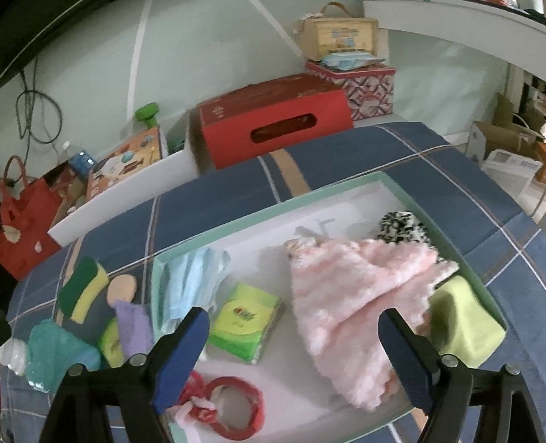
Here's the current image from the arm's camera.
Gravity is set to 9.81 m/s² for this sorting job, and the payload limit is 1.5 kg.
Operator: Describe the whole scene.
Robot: A table with a blue plaid cloth holds a pale bin containing a pink fluffy cloth, a green packet, a light blue cloth and a red looped item. More cloths and small objects lie to the left of the bin, and boxes, including red ones, stand behind the table. Dark gripper parts show along the bottom edge.
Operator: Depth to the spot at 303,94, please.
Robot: It's roughly 0.505 meters from the lens.
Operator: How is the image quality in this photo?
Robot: The scene is evenly lit and mostly clear, with slight graininess.
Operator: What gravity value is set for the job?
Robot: 9.81 m/s²
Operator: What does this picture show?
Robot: It shows a white bin with a green rim holding cloths and other small items, on a dark blue plaid tablecloth with more objects around it.
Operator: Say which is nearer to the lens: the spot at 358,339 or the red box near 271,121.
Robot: That would be the spot at 358,339.
